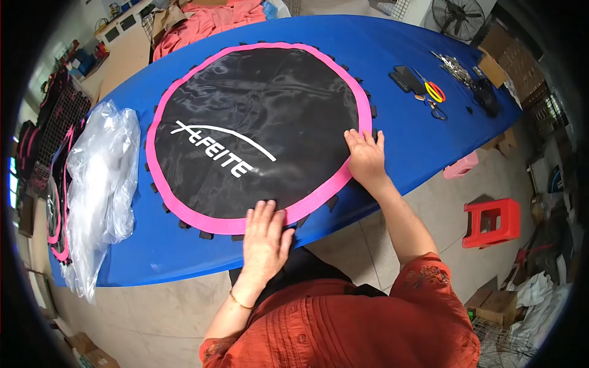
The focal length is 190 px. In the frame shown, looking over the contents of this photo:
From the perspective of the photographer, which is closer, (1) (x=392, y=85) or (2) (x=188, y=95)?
(2) (x=188, y=95)

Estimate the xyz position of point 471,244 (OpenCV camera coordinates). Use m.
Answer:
(1.514, 0.555, 1.097)

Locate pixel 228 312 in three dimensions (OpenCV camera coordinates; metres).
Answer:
(-0.152, 0.272, 0.306)

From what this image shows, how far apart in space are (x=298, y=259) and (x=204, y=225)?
0.962 ft

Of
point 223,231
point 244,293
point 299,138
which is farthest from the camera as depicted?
point 299,138

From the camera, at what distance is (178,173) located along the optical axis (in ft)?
1.462

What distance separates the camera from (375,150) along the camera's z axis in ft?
1.357

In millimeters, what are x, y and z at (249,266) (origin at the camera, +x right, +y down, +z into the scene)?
(-102, 168, 340)

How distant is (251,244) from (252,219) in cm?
5.4

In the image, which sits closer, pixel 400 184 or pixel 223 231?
pixel 223 231

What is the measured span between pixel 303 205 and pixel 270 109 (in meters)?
0.292

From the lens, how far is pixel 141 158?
0.447 metres

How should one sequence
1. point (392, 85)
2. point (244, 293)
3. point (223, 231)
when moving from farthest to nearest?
point (392, 85) > point (223, 231) > point (244, 293)

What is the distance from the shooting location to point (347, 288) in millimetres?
400

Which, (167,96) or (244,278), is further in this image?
(167,96)

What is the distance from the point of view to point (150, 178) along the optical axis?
16.89 inches

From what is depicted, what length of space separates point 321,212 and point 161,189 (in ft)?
1.441

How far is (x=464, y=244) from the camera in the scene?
1140mm

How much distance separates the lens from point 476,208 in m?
1.162

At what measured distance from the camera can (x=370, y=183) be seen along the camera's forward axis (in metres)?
0.393

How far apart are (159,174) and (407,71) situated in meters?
1.009

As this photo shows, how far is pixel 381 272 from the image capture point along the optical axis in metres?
1.084

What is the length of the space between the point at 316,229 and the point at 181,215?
343 mm
